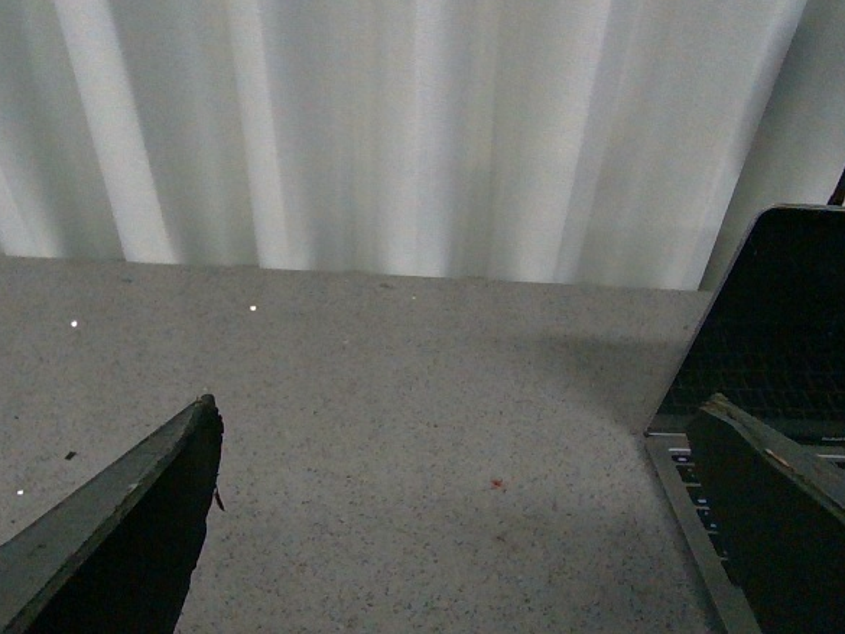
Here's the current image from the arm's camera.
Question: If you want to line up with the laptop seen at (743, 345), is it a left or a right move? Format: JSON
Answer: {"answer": "right"}

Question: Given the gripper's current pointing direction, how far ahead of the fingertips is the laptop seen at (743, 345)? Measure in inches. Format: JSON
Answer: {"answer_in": 9.2}

